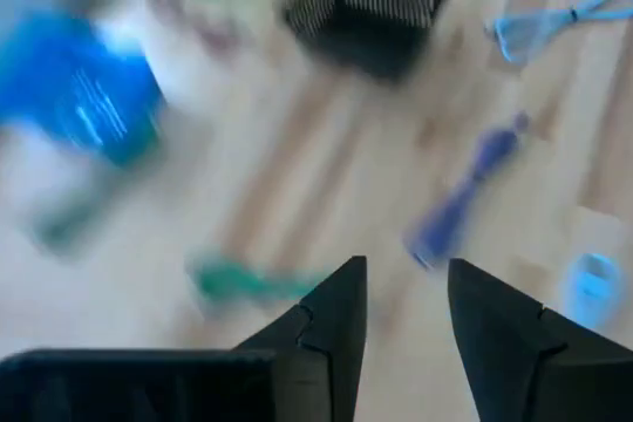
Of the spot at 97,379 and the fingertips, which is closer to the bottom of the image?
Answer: the spot at 97,379
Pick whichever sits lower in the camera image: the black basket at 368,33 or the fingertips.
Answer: the fingertips
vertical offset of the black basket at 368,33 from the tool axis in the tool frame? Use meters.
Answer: 0.105 m up
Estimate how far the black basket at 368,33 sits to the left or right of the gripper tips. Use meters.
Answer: 0.017 m to the left
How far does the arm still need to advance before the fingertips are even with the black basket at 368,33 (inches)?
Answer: 15.9 in
